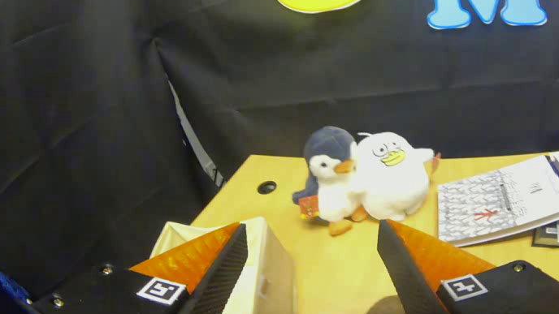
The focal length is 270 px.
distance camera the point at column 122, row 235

Roughly 86.1 cm.

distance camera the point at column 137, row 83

Roughly 87.8 cm.

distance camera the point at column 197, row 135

Roughly 113.5 cm.

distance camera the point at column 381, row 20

Roughly 54.4 cm.

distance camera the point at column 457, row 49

Roughly 49.7 cm.

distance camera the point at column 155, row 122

Roughly 96.8 cm.

